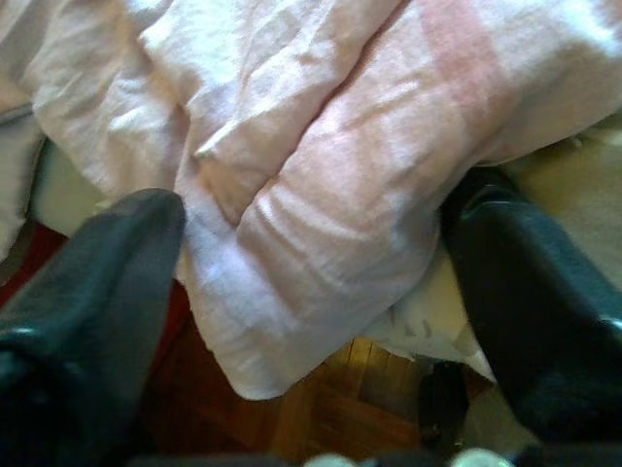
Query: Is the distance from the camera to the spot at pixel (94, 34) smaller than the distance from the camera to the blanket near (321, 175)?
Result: no
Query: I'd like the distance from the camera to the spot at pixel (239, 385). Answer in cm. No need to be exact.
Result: 11 cm
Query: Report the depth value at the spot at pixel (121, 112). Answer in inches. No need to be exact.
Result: 4 in
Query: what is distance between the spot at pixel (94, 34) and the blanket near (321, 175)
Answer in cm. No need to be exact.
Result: 9 cm
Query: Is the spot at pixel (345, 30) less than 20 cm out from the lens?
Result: yes
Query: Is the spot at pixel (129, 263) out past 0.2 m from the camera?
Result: no
